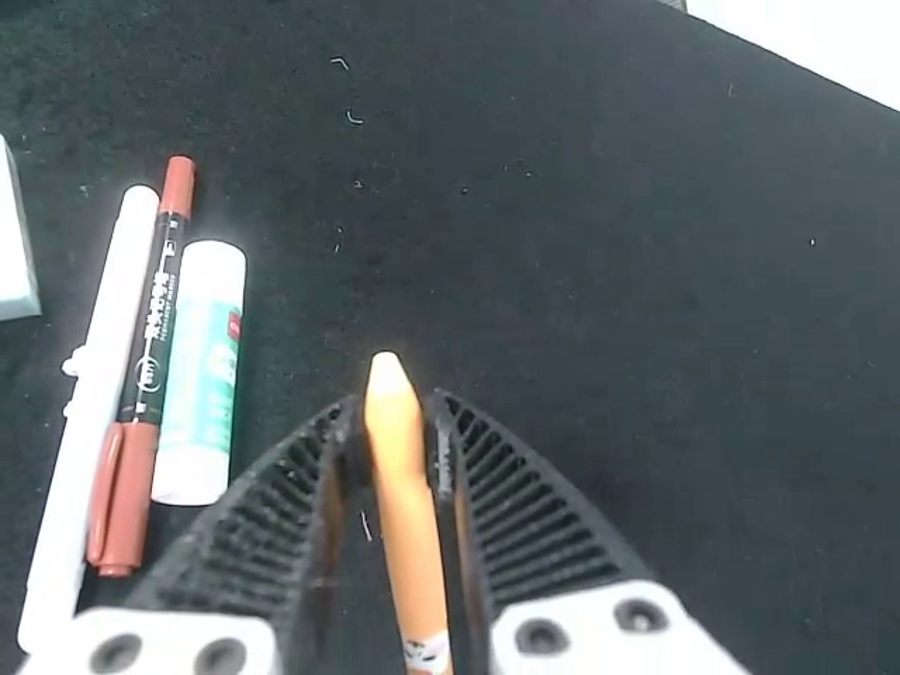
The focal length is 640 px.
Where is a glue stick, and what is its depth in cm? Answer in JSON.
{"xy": [194, 435], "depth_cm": 17.7}
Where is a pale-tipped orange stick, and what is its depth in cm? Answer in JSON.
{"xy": [395, 425], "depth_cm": 13.1}
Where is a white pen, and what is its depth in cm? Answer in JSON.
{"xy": [99, 364], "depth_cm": 18.4}
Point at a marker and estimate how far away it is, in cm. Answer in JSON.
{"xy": [120, 505], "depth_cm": 16.9}
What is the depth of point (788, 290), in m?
0.30
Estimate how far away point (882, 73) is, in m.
0.41
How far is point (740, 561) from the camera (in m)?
0.23
